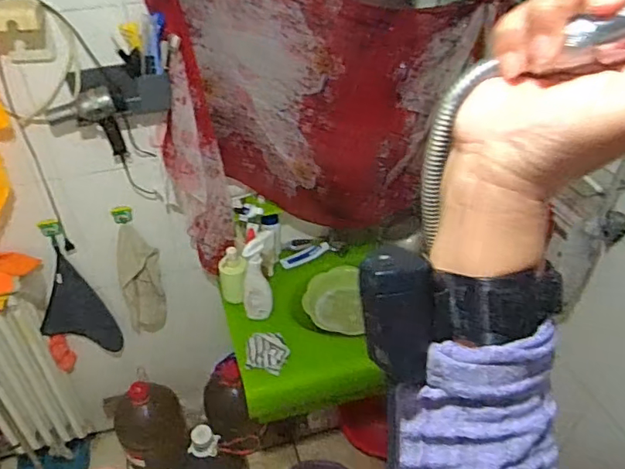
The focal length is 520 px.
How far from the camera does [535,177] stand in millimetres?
237

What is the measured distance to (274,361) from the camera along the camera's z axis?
4.335 ft

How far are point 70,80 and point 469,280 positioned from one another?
117.1 cm

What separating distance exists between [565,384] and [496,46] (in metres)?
1.402

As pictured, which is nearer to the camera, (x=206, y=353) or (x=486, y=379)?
(x=486, y=379)

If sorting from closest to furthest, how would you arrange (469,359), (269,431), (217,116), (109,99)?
1. (469,359)
2. (109,99)
3. (217,116)
4. (269,431)

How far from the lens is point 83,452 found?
1842mm

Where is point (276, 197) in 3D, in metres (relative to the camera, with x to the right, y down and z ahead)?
(-0.102, -0.103, 1.441)

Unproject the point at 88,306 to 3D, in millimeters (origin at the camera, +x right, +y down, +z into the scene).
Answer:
(-701, 224, 1580)

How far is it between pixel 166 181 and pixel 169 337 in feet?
2.390

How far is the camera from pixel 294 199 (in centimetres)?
146.8

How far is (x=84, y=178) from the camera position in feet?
4.395

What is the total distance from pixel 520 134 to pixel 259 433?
1849 millimetres

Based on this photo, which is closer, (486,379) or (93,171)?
(486,379)

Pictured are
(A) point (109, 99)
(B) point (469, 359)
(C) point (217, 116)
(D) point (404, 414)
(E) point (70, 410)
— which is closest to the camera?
(B) point (469, 359)

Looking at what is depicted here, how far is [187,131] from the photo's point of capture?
1222 millimetres

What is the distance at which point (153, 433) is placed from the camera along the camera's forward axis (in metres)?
1.808

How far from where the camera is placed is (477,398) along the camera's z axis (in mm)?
270

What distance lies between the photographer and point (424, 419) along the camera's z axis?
29.6cm

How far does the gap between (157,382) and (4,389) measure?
501mm

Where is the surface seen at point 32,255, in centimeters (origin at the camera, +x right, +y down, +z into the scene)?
(-78.2, 5.7, 140.4)

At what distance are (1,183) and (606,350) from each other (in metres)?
1.504

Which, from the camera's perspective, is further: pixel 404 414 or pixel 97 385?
pixel 97 385
